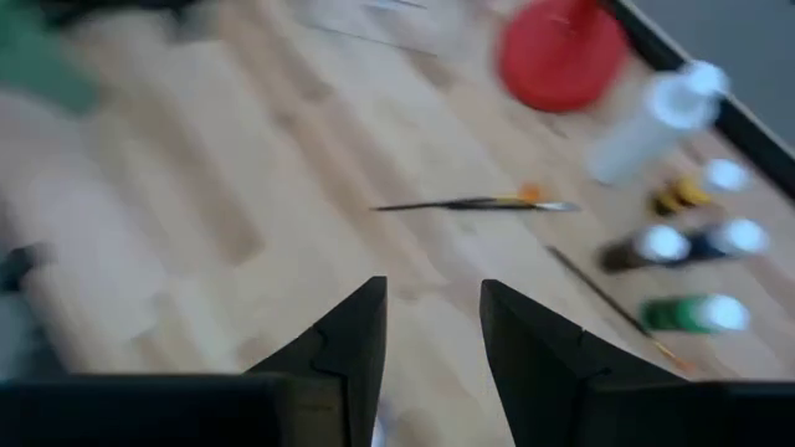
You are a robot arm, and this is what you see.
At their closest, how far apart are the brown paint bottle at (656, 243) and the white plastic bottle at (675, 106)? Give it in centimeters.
6.6cm
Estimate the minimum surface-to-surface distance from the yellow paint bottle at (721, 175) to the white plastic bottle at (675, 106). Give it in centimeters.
2.6cm
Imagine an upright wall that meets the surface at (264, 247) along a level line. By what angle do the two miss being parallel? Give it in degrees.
90°
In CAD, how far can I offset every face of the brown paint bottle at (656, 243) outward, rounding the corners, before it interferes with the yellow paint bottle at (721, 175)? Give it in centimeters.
5.4cm
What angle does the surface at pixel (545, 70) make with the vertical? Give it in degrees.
80°
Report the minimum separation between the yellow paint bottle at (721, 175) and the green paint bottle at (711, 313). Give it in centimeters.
8.6cm
